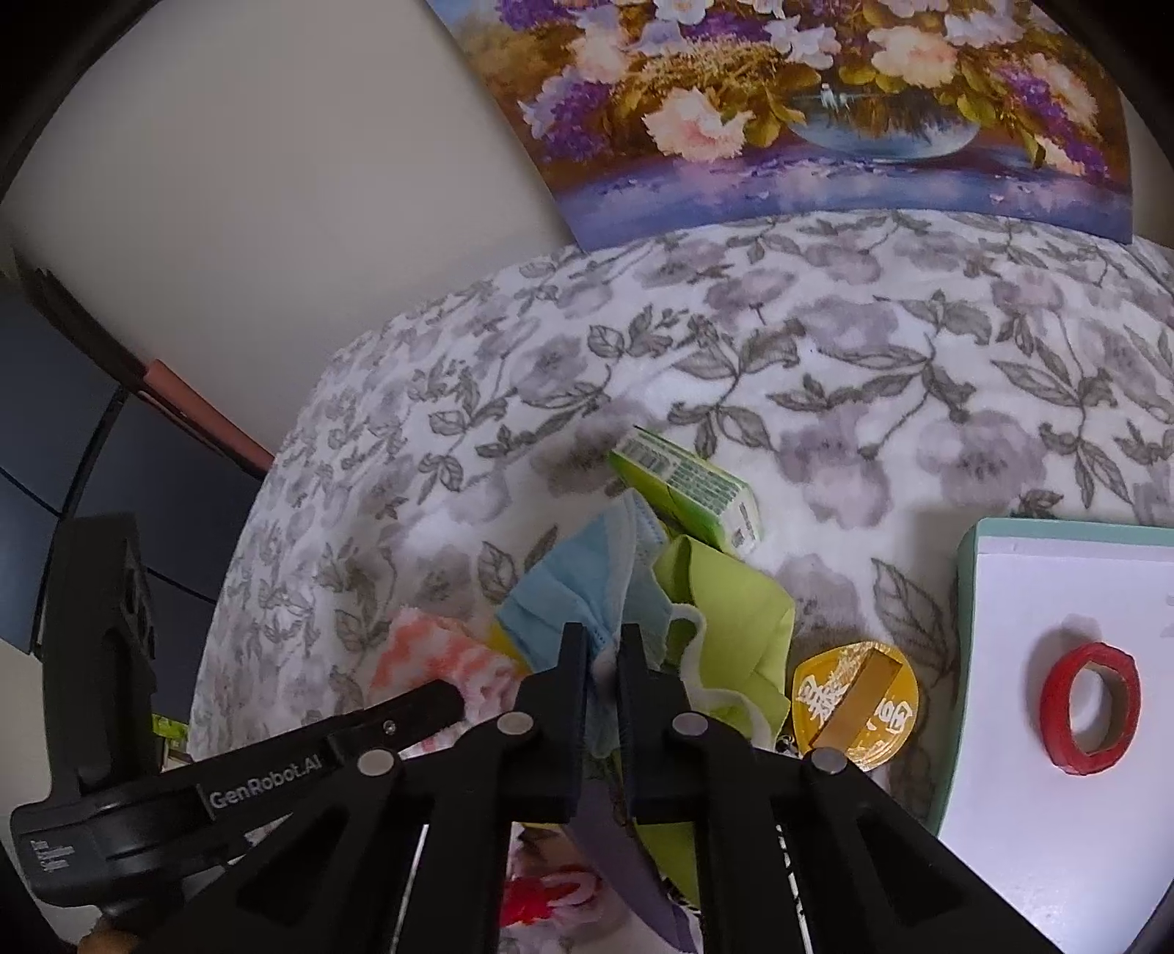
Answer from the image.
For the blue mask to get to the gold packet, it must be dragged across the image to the right.
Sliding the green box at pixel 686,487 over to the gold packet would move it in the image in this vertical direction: down.
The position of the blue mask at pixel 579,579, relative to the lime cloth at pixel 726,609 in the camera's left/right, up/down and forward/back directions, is 0.05 m left, 0.01 m up and 0.02 m forward.
